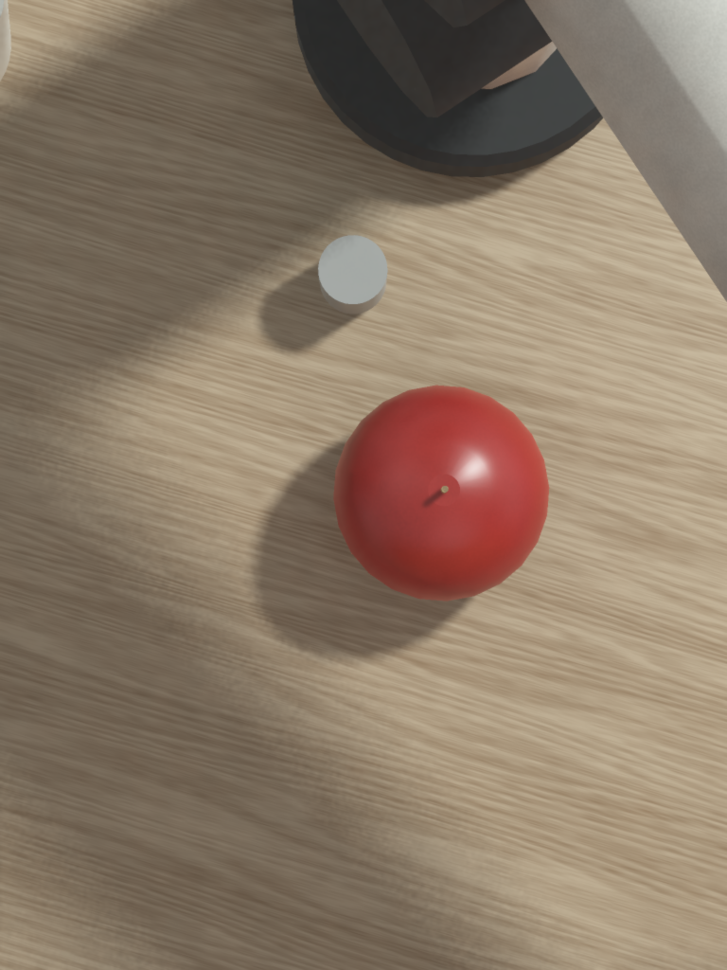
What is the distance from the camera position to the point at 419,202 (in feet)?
3.54

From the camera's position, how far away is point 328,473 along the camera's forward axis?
1075mm

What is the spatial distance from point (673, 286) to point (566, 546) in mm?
114

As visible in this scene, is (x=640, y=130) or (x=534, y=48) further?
(x=534, y=48)

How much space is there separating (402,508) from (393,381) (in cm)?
9.2

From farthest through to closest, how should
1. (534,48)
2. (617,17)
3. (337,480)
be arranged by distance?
(337,480) > (534,48) > (617,17)

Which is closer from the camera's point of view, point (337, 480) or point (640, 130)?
point (640, 130)

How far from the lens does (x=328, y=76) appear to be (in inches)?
41.18

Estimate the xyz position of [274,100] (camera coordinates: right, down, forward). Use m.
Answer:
(-0.036, -0.156, 1.081)

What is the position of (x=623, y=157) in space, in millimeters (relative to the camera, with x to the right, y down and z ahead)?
(105, -133, 1080)

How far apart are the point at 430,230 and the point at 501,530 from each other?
144 millimetres

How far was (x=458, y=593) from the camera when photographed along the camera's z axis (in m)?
1.02

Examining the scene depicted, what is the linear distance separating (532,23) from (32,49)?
0.923 feet

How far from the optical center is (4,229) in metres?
1.08

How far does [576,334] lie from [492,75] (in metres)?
0.20

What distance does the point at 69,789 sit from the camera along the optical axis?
3.512 feet

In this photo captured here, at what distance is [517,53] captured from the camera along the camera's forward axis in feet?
2.92

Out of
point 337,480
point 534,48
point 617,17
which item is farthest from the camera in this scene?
point 337,480

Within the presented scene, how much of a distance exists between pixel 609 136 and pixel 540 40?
0.19 m

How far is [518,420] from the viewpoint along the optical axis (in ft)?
3.38

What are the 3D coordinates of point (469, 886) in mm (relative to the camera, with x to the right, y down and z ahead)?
(42, 161, 1069)

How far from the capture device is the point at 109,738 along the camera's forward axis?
107.1 cm
